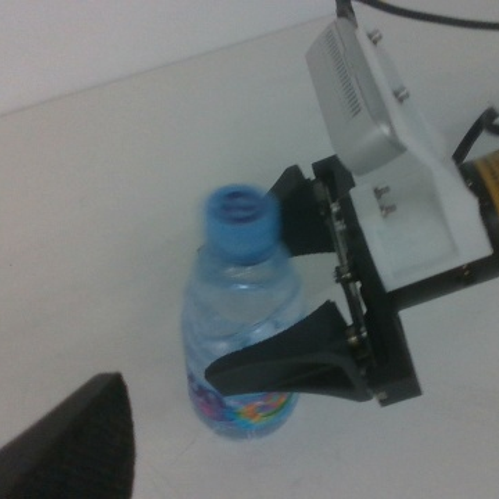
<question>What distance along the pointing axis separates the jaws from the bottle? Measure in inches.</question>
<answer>5.9 inches</answer>
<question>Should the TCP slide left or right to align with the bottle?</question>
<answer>left</answer>
